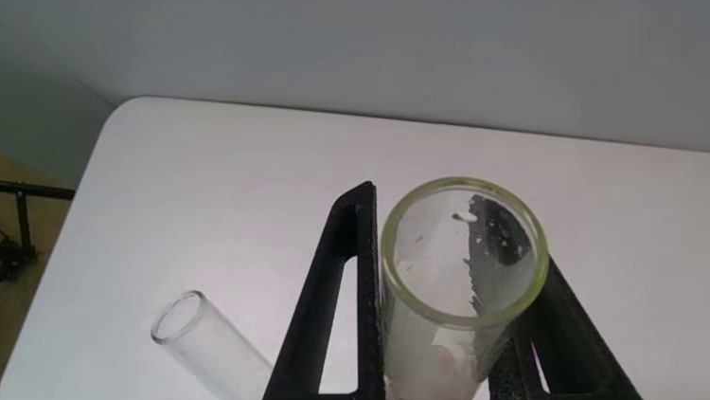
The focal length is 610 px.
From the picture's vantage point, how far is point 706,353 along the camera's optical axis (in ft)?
0.864

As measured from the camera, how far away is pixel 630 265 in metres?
0.288

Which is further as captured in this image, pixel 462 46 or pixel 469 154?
pixel 469 154

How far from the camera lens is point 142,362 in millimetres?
357

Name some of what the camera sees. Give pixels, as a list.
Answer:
- discarded tube [209, 352]

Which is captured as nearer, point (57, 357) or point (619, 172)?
point (619, 172)

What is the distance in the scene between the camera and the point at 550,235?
0.306m

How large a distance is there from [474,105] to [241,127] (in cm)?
15.7

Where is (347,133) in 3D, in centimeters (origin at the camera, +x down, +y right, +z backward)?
(-4.0, -0.4, -36.9)

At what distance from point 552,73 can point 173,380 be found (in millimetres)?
259

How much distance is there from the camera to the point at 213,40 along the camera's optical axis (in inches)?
12.88

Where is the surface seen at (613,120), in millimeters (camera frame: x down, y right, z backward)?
(-38, 125, -291)

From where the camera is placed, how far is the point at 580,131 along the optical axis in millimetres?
311

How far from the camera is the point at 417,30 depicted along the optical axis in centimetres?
26.6

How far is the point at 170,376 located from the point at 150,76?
0.190 meters

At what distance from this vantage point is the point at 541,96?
0.288 meters

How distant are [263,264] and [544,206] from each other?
6.32 inches

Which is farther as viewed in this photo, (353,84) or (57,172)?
(57,172)
